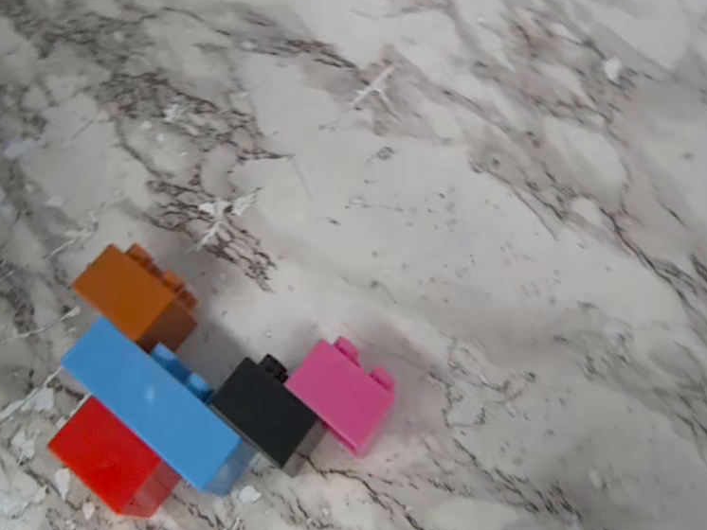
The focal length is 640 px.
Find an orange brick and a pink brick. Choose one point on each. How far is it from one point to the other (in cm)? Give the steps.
Orange brick: pixel (138, 296), depth ≈ 21.8 cm
Pink brick: pixel (347, 395), depth ≈ 20.8 cm
Offset across the image ≈ 7.8 cm
Depth offset = 21.8 − 20.8 = 1.0 cm
Total distance = √(offset across the image² + depth offset²) = √(7.8² + 1.0²) = 7.9 cm
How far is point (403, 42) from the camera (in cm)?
30.2
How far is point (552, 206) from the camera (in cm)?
27.2
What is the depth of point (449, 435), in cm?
23.5
